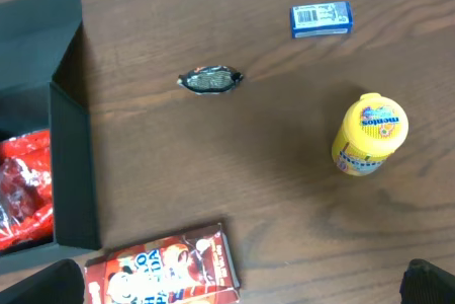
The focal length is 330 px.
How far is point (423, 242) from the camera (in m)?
0.344
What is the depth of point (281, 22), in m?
0.453
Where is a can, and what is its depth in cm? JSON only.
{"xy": [372, 132], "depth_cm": 29.2}
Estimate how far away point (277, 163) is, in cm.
38.7
